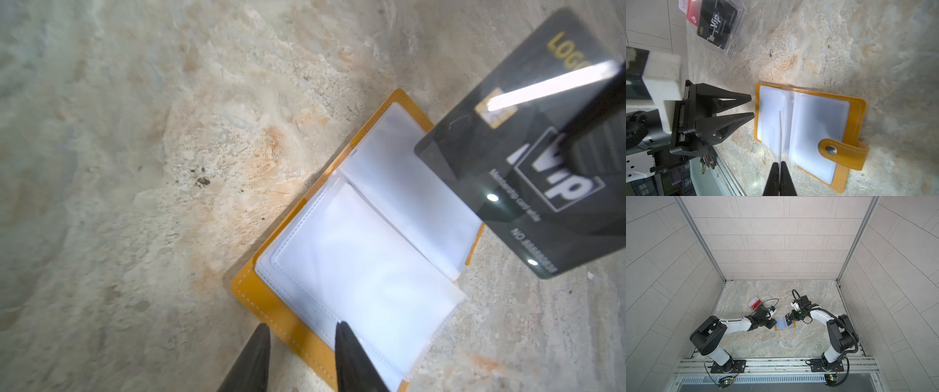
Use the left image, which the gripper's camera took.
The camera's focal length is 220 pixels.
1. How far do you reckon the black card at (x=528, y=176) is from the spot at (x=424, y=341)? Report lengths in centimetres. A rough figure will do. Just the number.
9
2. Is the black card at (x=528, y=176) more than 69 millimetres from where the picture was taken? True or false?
true
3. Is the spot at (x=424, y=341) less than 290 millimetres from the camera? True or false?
true
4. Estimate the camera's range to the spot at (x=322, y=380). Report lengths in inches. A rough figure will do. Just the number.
4
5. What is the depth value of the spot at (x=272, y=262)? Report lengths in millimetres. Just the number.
109
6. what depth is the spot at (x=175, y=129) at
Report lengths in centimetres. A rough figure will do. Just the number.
12
